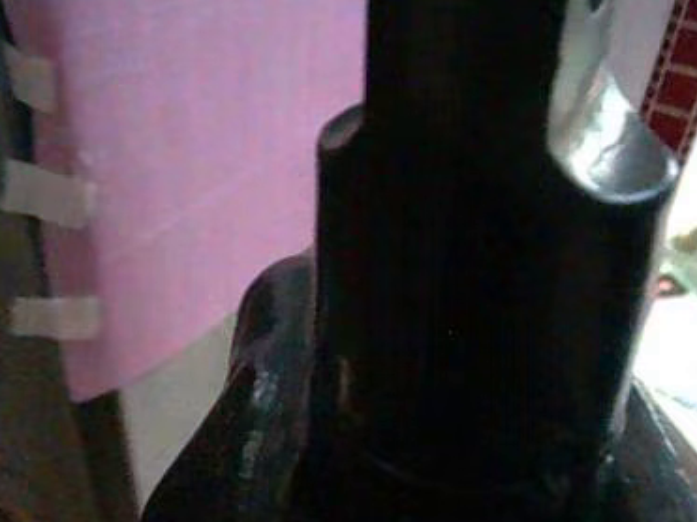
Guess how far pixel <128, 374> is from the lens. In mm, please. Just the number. 563
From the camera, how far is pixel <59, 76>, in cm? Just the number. 44.0
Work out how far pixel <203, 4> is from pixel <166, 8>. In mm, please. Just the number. 35
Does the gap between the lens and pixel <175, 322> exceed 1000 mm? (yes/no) no
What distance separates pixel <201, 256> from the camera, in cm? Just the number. 59.5
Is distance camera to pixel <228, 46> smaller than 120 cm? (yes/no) yes
